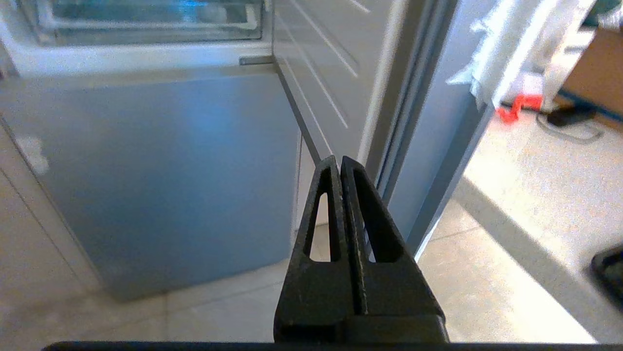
The fridge drawer at x=146, y=22 and the surface at x=397, y=68 are six hundred thirty-four millimetres apart.
The Euclidean distance from the surface at x=48, y=161 to the surface at x=165, y=161 measures two hundred twenty-one millimetres.
Between the surface at x=165, y=161 and the fridge drawer at x=146, y=22, the more distant from the lens is the surface at x=165, y=161.
